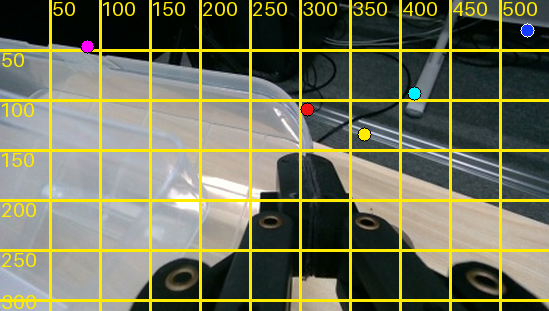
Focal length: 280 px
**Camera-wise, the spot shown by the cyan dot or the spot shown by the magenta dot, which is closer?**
The spot shown by the magenta dot

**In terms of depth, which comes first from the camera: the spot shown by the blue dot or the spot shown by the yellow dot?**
The spot shown by the yellow dot

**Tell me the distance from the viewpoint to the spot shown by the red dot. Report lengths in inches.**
50.8 inches

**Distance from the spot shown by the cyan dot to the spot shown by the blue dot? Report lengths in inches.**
29.9 inches

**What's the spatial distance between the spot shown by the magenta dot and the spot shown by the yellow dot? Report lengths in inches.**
42.0 inches

